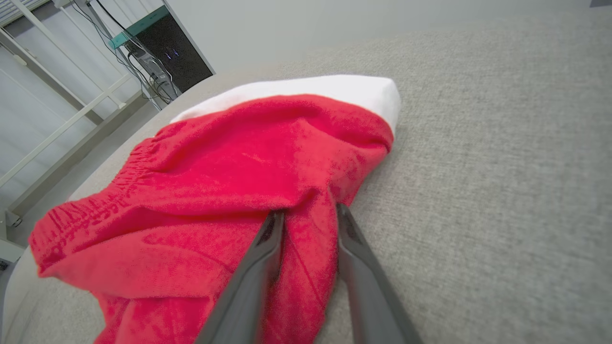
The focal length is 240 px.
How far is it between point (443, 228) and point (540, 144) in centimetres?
5.4

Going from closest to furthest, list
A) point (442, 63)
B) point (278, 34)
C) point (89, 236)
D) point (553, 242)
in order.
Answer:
point (553, 242)
point (89, 236)
point (442, 63)
point (278, 34)

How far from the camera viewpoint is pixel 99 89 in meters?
1.65

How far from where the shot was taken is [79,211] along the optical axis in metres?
0.11

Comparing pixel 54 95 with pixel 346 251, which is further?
pixel 54 95

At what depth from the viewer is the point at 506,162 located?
90 millimetres

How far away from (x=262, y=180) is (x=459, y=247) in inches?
2.96

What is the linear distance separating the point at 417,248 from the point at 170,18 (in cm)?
148.4

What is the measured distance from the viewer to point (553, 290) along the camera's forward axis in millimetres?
61

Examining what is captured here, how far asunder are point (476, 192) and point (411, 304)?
0.159 ft

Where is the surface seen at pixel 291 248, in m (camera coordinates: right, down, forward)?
(-0.005, 0.028, 0.084)

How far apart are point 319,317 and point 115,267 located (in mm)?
84

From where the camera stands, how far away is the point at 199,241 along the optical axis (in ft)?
0.31

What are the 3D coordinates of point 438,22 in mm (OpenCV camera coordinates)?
(226, -252, 388)

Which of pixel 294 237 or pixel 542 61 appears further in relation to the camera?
pixel 542 61

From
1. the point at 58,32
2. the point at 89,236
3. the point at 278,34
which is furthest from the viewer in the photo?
the point at 58,32

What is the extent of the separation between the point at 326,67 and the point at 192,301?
8.84 inches

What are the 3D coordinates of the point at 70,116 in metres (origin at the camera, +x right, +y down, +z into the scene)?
(-1.633, -0.380, 1.575)

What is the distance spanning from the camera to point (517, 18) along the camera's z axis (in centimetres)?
15.8

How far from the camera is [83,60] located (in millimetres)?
1554

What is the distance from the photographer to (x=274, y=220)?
3.43 inches

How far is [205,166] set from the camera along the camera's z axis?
0.11 m
